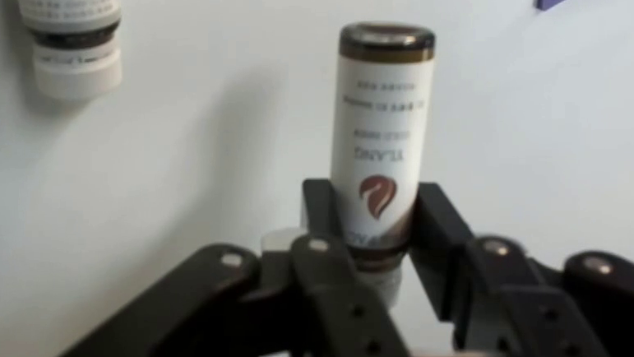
I'd like the distance from the camera to pixel column 537, row 123.
32 cm
From where this photo was taken, how far away is the ylang-labelled bottle at column 383, row 118?
15 cm
Pixel column 25, row 116 or pixel column 484, row 222: which one is farther away from the camera?
pixel column 484, row 222
